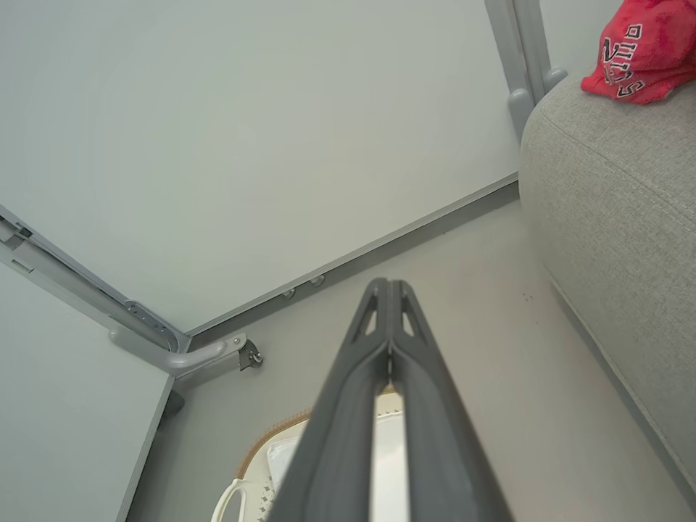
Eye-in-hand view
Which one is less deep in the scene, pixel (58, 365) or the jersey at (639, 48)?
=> I'd say the jersey at (639, 48).
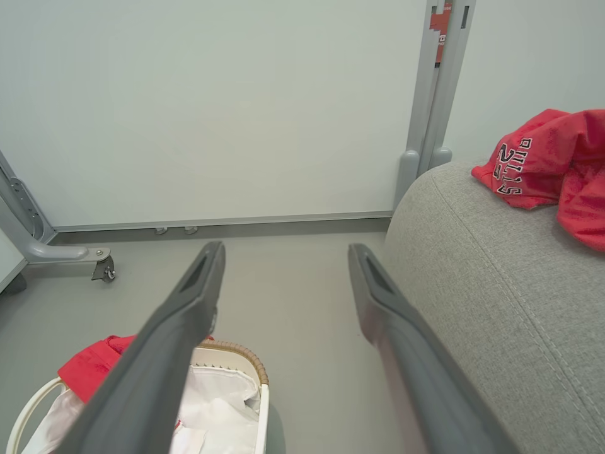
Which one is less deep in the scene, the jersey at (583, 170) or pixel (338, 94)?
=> I'd say the jersey at (583, 170).
